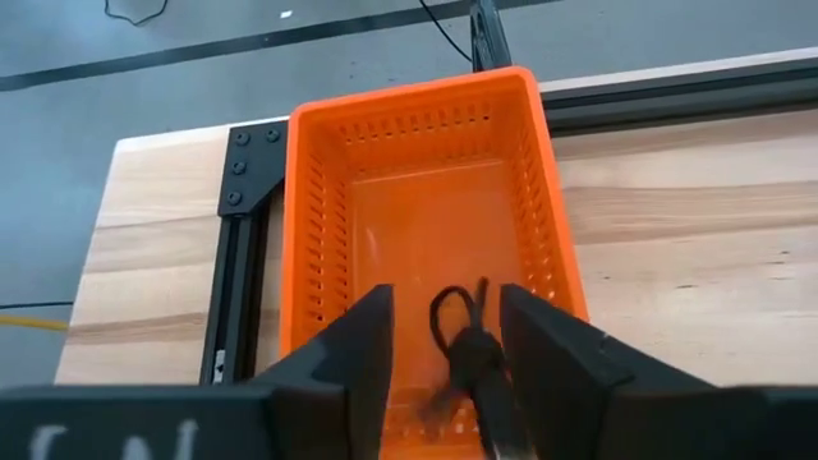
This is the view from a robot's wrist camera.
What would it take, sideways and vertically, for the arm to point at the orange basket at (422, 166)? Tell me briefly. Answer: Roughly 0.5 centimetres to the left and 1.2 centimetres up.
How much more must the gripper move forward for its fingers to be level with the orange basket at (422, 166)? Tell me briefly. Answer: Roughly 13.4 centimetres.
